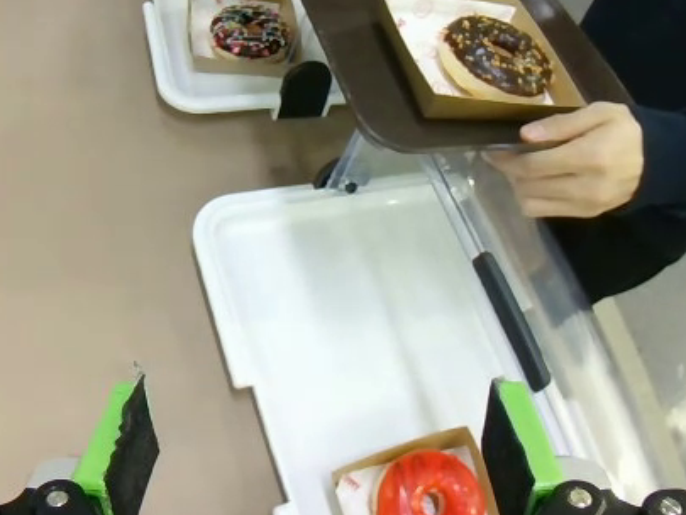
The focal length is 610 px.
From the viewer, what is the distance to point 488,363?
58.0 centimetres

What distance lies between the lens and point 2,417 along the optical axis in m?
0.43

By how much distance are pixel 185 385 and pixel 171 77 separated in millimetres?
329

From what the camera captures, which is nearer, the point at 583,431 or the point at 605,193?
the point at 583,431

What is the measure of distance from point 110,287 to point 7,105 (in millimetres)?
246

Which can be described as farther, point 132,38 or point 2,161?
point 132,38

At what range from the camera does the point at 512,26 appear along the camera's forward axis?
0.46 meters

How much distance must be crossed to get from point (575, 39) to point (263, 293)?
1.192ft

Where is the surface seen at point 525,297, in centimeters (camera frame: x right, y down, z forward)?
(11.9, 2.6, 38.7)

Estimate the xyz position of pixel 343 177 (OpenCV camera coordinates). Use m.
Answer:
(0.000, -0.074, 0.566)

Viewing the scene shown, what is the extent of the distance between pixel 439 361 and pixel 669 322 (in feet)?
5.83

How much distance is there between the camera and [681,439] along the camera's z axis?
175.1 cm

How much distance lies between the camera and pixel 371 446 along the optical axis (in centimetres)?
50.6

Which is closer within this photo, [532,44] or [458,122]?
[458,122]

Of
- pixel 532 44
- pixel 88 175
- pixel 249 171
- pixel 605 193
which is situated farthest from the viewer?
pixel 249 171

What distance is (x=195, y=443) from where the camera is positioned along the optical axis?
47.1cm

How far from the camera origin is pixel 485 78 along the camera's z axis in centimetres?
41.1

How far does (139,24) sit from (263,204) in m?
0.31

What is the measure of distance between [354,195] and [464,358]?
0.19 metres

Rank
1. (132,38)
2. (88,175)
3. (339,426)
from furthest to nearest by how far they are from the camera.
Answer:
1. (132,38)
2. (88,175)
3. (339,426)

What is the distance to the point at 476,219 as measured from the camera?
1.367 feet

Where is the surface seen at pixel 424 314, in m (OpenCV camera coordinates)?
(0.078, 0.055, 0.586)

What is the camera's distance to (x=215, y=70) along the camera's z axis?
2.116 feet
